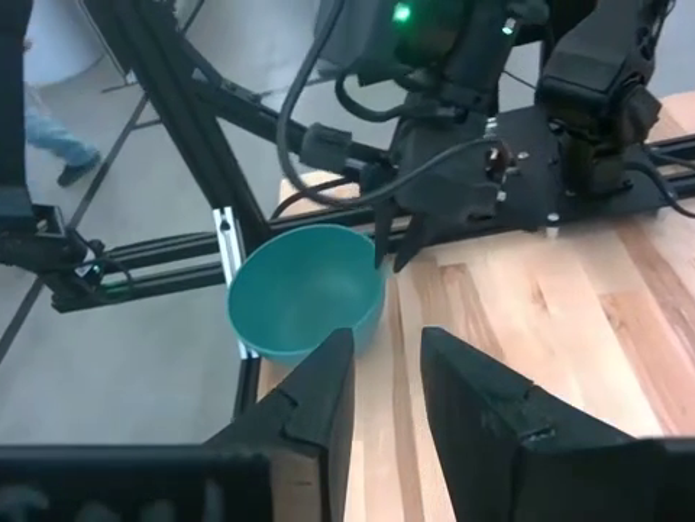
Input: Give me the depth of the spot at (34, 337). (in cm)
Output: Looking through the camera, the spot at (34, 337) is about 180.6 centimeters away.
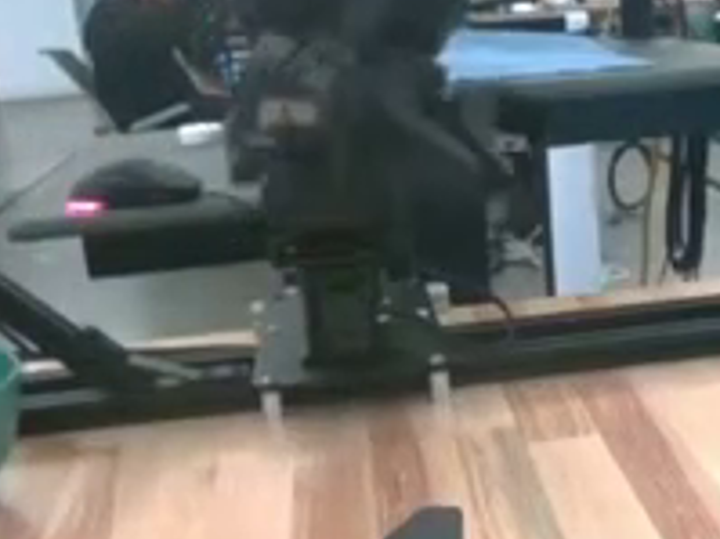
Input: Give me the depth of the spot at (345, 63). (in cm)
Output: Looking through the camera, the spot at (345, 63) is about 59.7 centimeters away.
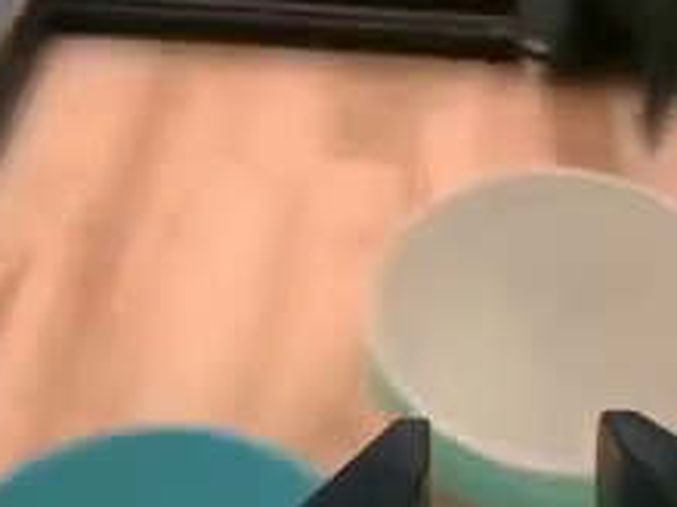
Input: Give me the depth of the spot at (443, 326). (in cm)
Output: Looking through the camera, the spot at (443, 326) is about 39.8 centimeters away.
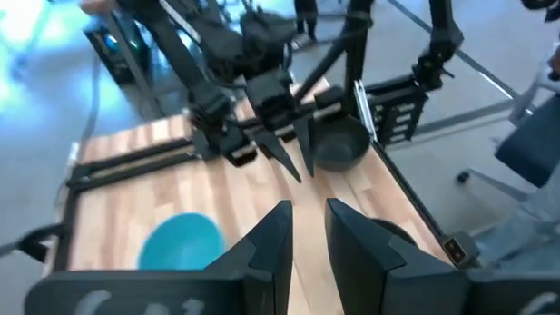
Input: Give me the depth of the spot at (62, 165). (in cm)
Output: Looking through the camera, the spot at (62, 165) is about 193.5 centimeters away.
